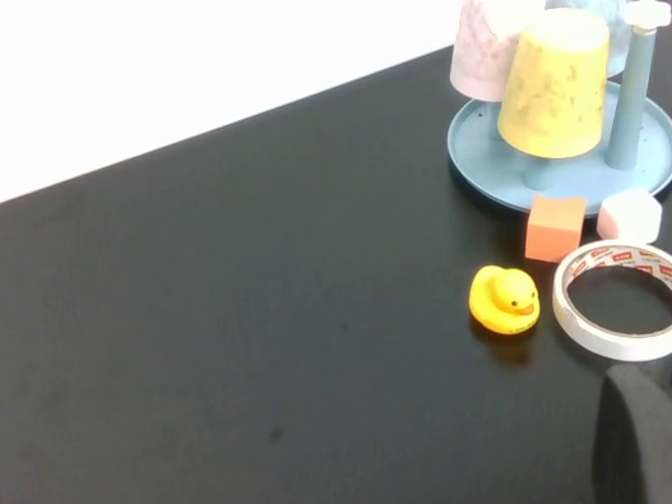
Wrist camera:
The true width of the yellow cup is 7.3cm.
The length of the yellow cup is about 11.3cm.
